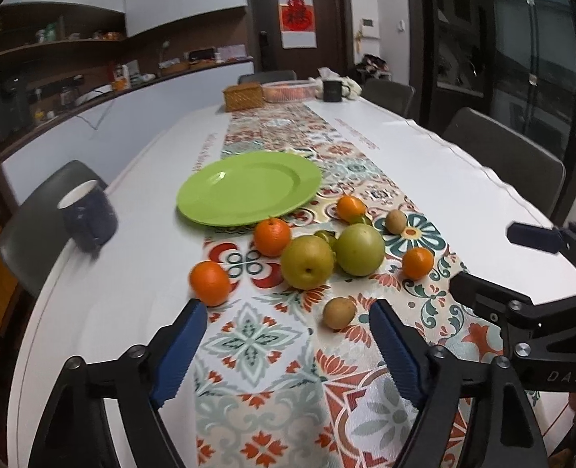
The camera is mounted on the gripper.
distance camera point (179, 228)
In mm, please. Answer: 323 millimetres
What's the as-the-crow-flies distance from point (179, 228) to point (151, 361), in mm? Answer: 280 millimetres
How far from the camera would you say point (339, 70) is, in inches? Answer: 84.7 inches
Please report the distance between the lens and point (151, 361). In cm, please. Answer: 6.8 centimetres
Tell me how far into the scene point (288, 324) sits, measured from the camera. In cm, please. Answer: 20.4 centimetres
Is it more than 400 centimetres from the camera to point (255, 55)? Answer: no
